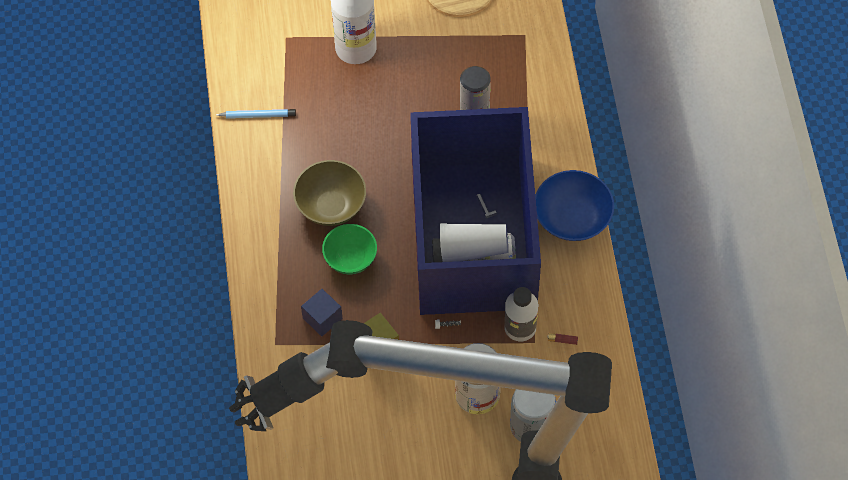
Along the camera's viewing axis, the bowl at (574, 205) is 11 ft out.
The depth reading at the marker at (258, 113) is 12 ft.
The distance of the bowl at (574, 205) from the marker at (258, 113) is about 2 ft.
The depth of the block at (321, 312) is 11 ft.
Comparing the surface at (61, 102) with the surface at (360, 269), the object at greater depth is the surface at (61, 102).
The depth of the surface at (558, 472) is 10 ft.
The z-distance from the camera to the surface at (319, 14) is 12 ft.
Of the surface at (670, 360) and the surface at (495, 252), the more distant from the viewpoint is the surface at (670, 360).
